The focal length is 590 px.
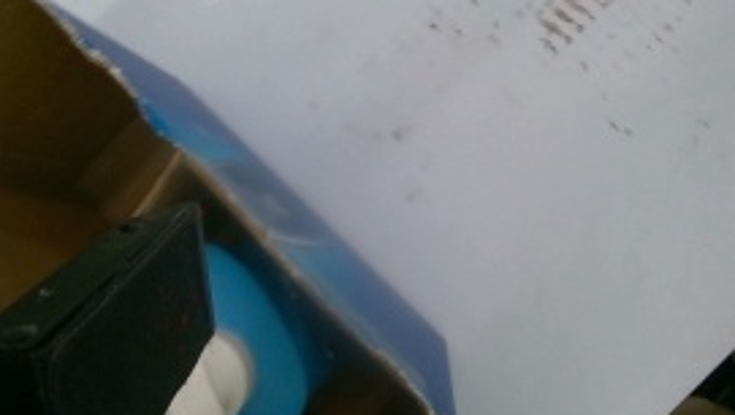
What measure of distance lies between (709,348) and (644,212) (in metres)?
0.098

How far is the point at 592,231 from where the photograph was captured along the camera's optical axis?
37.4 centimetres

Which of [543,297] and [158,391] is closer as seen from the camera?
[158,391]

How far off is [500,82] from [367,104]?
0.088 meters

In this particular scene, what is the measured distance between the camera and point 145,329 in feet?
0.264

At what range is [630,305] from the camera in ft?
1.221

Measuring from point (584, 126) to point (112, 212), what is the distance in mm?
308

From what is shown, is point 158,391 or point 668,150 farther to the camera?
point 668,150

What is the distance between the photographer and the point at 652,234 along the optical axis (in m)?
0.371

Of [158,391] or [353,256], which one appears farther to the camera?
[353,256]

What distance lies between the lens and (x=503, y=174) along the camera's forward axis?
379 mm

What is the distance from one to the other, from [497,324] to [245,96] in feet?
0.725

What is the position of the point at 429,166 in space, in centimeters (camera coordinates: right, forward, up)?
(4.1, 38.2, 2.7)

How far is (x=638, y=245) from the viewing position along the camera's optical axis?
0.372m

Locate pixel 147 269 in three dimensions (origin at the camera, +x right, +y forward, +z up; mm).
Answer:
(-29, 80, -8)

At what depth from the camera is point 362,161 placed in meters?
0.385

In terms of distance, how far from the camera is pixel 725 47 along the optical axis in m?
0.369

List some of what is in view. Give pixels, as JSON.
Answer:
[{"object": "box wall", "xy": [291, 229]}, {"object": "bottle", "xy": [250, 362]}]
